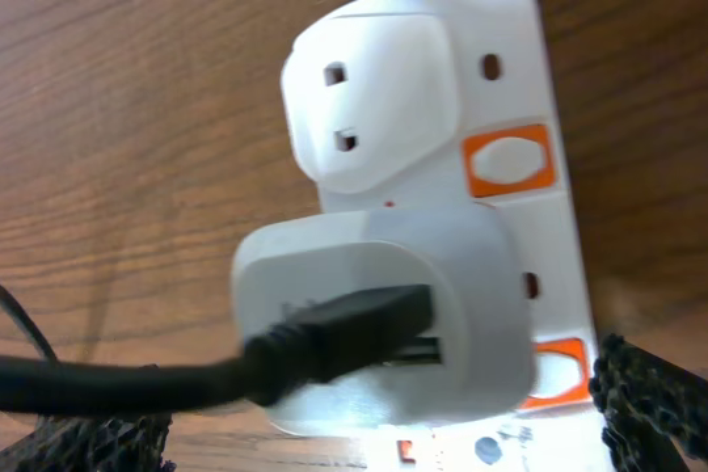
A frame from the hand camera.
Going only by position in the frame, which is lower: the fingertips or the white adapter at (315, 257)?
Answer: In the frame, the fingertips appear lower than the white adapter at (315, 257).
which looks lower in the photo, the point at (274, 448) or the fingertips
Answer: In the photo, the point at (274, 448) appears lower than the fingertips.
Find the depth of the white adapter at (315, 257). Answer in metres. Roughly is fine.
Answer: Its depth is about 0.09 m.
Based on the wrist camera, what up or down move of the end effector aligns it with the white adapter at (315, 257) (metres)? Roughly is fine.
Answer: 0.03 m up relative to the gripper axis.
